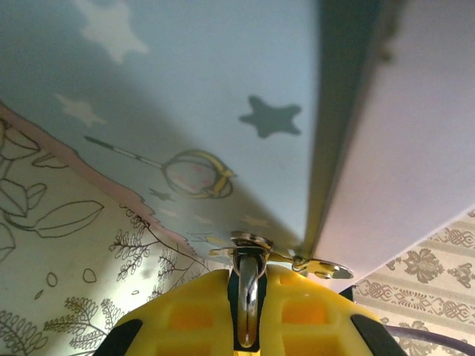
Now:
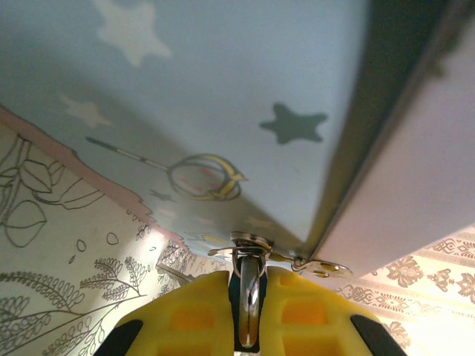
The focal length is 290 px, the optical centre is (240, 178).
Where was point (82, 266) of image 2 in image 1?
[49, 304]
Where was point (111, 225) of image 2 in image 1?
[90, 261]
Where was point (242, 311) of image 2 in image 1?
on the gripper
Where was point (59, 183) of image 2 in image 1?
[37, 207]
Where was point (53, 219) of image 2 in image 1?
[24, 247]
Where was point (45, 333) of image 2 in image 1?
out of view
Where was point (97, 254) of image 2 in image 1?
[70, 292]
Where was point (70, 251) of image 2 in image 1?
[38, 284]
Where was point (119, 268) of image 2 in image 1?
[93, 310]
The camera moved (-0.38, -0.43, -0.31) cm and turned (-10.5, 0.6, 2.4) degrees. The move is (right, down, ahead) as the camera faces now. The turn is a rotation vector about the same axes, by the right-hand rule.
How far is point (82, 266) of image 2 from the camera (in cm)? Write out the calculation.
In image 1: (49, 304)
Lens distortion: small
Without the rotation = (49, 304) rotated by (10.5, -0.6, -2.4) degrees = (61, 253)
Parallax in x = 61 - 82 = -21 px
Pixels from centre = 61 - 240 = -179 px
Depth = (focal length × move right - pixels from centre × move ahead) / parallax = (290 × (-0.38) - (-179) × (-0.31)) / (-21) = (-110.2 - 55.49) / (-21) = -165.69 / (-21) = 7.9 cm
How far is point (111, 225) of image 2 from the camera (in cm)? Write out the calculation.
In image 1: (90, 261)
Lens distortion: small
Without the rotation = (90, 261) rotated by (10.5, -0.6, -2.4) degrees = (94, 212)
Parallax in x = 94 - 111 = -17 px
Pixels from centre = 94 - 240 = -146 px
Depth = (focal length × move right - pixels from centre × move ahead) / parallax = (290 × (-0.38) - (-146) × (-0.31)) / (-17) = (-110.2 - 45.26) / (-17) = -155.46 / (-17) = 9.1 cm
